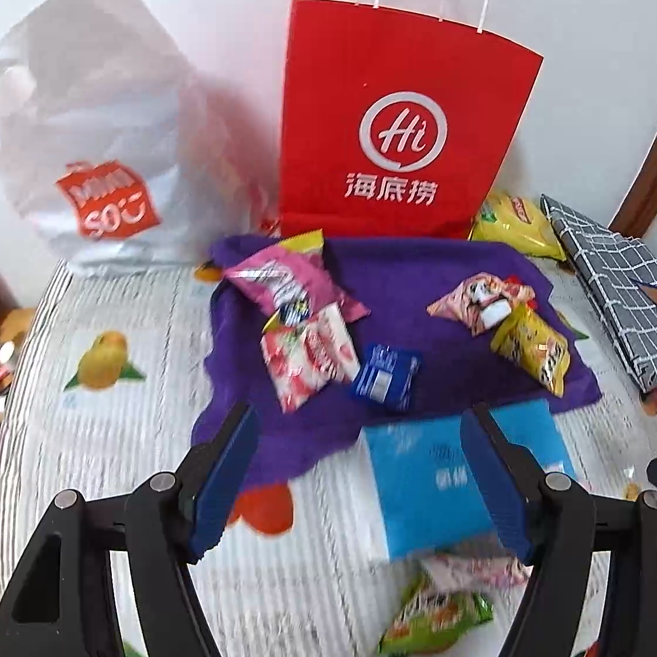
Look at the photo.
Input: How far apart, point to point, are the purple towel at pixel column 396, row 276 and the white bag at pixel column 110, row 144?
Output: 31.2cm
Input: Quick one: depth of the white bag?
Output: 20.4cm
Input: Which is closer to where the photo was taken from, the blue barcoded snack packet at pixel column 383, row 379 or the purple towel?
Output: the blue barcoded snack packet
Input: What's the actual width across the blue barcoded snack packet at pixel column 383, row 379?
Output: 4.3cm
